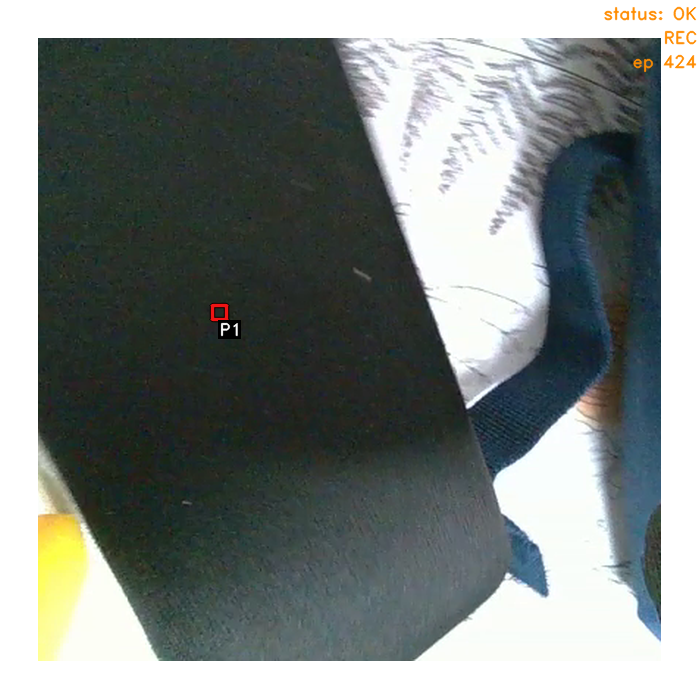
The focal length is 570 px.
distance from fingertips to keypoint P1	4.5 cm
